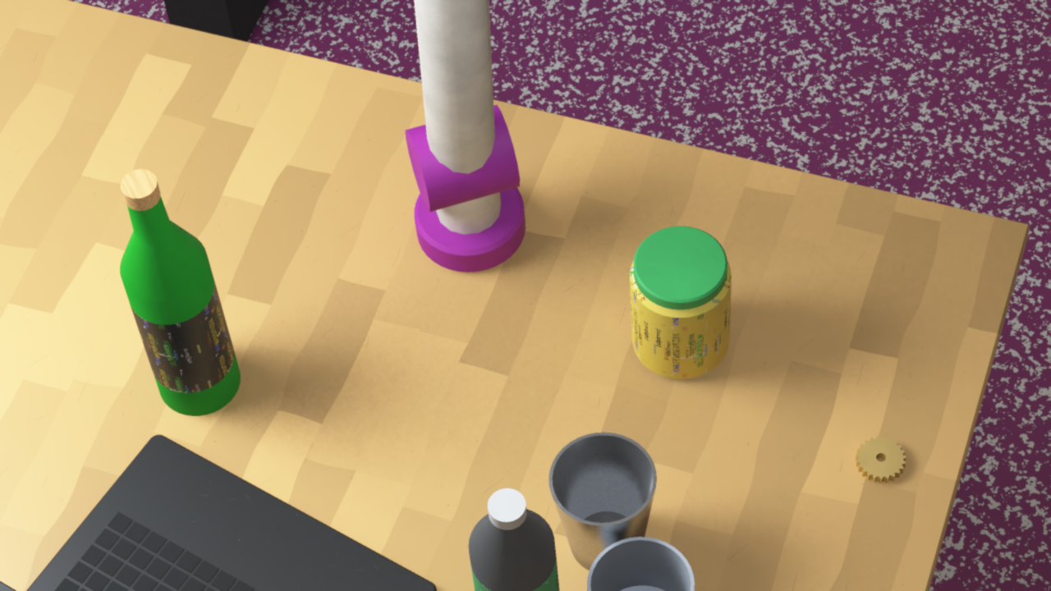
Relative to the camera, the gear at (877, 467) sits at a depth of 7.0 ft.
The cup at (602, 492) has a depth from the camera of 6.9 ft.
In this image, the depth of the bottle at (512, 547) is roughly 6.3 ft.
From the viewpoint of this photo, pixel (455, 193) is 7.2 ft away.
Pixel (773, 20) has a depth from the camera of 10.9 ft.
